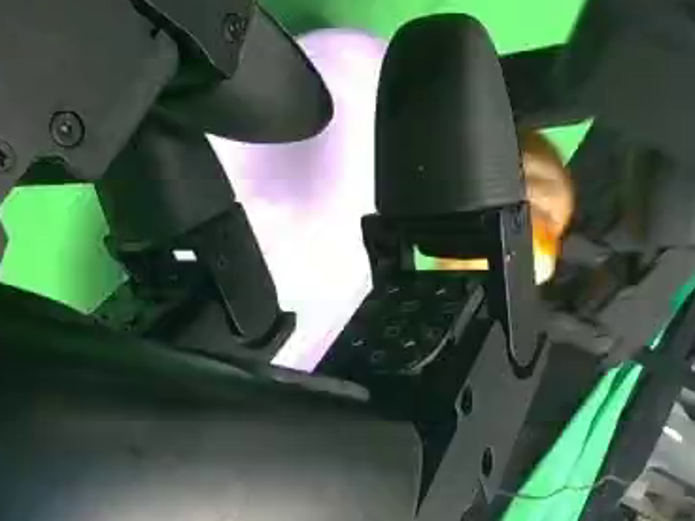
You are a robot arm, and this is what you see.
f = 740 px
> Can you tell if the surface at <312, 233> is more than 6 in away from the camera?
Yes
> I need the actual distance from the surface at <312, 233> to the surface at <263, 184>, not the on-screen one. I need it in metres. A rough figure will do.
0.04 m
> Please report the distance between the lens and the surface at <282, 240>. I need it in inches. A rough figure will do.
13 in
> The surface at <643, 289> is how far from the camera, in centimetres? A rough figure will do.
23 cm
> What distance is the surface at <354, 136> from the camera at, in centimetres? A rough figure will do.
32 cm
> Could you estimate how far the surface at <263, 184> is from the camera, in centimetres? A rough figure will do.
31 cm
